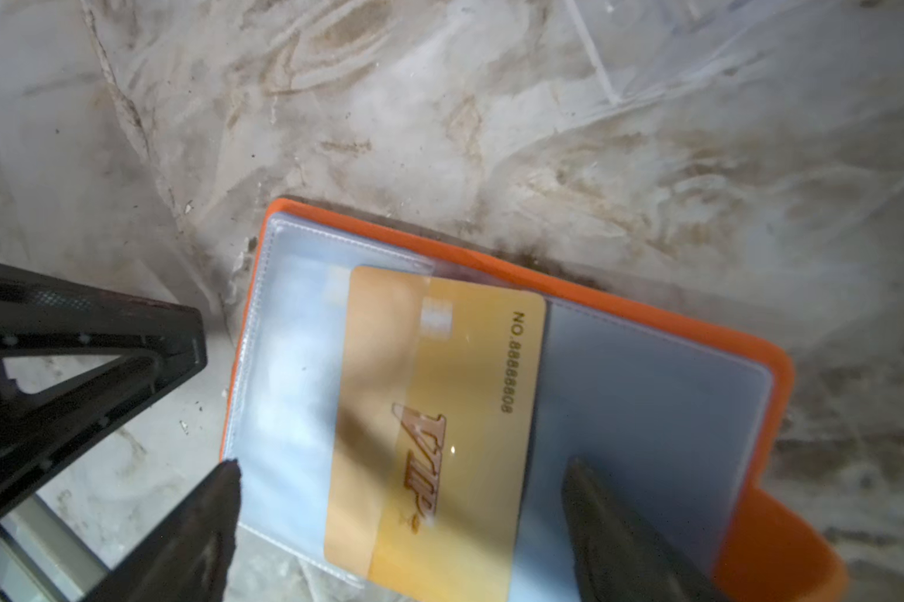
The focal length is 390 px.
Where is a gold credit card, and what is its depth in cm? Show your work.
Pixel: (443, 341)
Endpoints: (335, 429), (525, 454)
Size in the image = sqrt((525 - 335)**2 + (454 - 429)**2) = 192 px
True size ~ 5.4 cm
Distance = focal length * true size / size in the image = 390 * 5.4 / 192 = 11.0 cm
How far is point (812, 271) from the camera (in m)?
0.092
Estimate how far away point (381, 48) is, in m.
0.124
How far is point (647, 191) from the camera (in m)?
0.102
